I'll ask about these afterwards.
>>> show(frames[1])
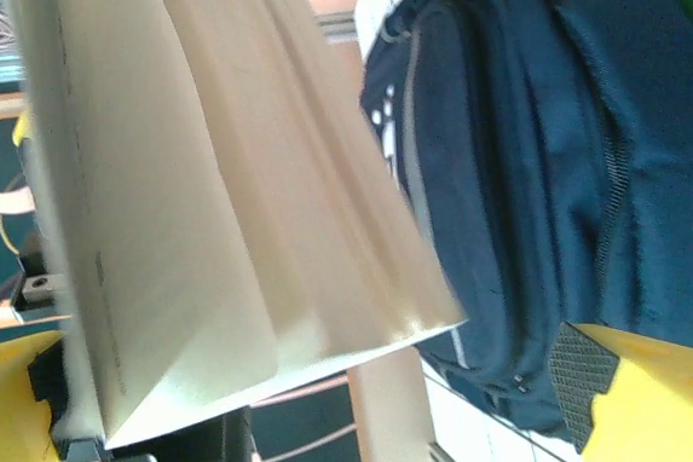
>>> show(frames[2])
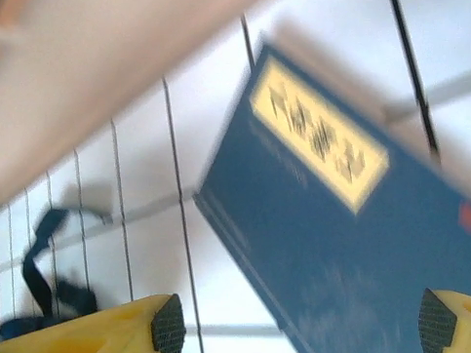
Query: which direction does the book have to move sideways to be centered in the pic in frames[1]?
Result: Right.
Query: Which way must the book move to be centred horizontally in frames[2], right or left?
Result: Left.
